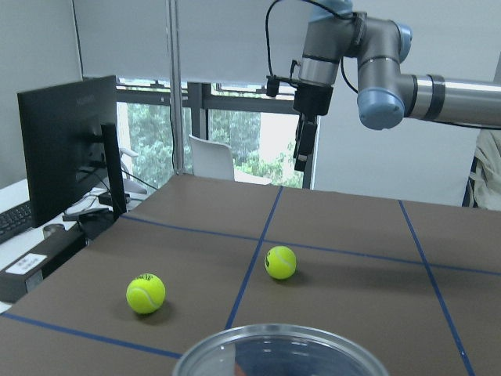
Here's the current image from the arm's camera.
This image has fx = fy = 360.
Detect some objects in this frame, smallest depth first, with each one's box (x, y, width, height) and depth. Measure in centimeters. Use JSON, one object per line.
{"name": "yellow tennis ball", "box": [126, 273, 40, 41], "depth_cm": 69.3}
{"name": "yellow tennis ball", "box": [265, 246, 32, 34], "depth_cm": 81.0}
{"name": "black box", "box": [0, 225, 86, 78], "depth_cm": 81.5}
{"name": "black computer monitor", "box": [17, 76, 108, 151], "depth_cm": 91.3}
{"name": "black box", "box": [98, 192, 33, 15], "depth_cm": 113.8}

